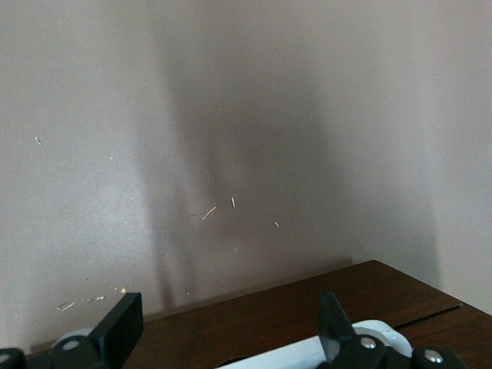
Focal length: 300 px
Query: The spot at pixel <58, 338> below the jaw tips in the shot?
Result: yes
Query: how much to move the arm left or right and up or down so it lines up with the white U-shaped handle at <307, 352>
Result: 0.041 m to the right, 0.021 m down
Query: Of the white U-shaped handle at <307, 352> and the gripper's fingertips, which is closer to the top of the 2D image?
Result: the gripper's fingertips
